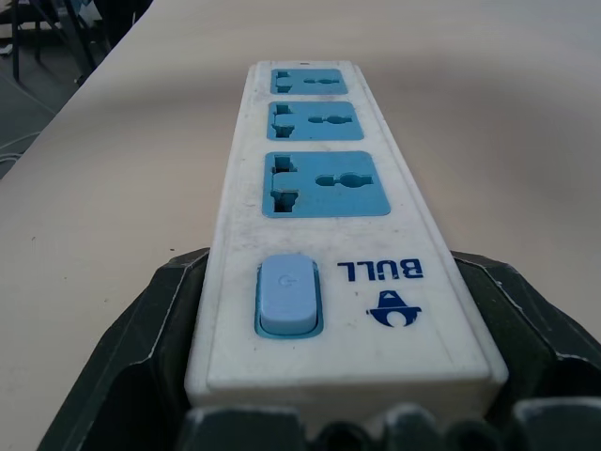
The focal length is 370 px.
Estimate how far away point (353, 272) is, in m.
0.076
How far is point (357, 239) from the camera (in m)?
0.084
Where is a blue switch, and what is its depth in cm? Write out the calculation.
Pixel: (288, 305)
Opposite edges: (287, 255), (287, 337)
Size in the image = 337 - 255 = 82 px
Real size ≈ 1.6 cm
Depth = focal length · real size / size in the image = 370 · 1.6 / 82 = 7.2 cm
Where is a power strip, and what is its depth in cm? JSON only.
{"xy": [339, 314], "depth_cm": 6.9}
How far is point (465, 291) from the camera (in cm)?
7.2
